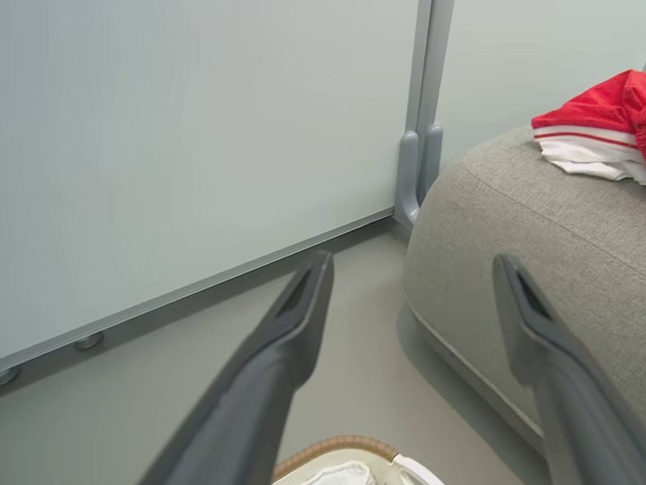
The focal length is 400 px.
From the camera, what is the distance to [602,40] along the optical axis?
89.8 centimetres

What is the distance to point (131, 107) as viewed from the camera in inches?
18.82

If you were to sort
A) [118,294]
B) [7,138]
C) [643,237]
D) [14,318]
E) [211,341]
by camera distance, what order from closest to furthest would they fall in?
[643,237]
[7,138]
[14,318]
[118,294]
[211,341]

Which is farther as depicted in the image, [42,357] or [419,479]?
[42,357]

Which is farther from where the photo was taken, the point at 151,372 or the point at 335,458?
the point at 151,372

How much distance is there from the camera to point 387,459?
0.360 m

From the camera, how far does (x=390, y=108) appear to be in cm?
67.0

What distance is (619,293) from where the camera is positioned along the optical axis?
29.4 centimetres

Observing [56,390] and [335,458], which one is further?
[56,390]

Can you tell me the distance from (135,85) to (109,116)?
4.4 centimetres

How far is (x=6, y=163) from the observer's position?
0.448 meters

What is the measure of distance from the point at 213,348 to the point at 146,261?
0.528 ft

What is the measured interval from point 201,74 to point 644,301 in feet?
1.684

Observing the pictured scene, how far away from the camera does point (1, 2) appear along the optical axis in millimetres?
379

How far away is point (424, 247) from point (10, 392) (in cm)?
58.6

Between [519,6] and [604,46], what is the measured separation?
0.434 metres

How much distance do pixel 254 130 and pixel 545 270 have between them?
411mm

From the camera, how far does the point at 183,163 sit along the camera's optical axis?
1.778 ft

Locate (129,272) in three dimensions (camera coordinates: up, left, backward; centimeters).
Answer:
(-4.0, 25.3, -58.6)

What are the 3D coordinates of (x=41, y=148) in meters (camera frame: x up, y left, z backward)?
(0.096, 0.282, -0.456)

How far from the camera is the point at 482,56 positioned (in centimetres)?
71.4

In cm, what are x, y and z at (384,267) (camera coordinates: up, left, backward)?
(-4.8, -12.2, -77.6)

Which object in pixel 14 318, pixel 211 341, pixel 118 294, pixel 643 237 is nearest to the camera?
pixel 643 237
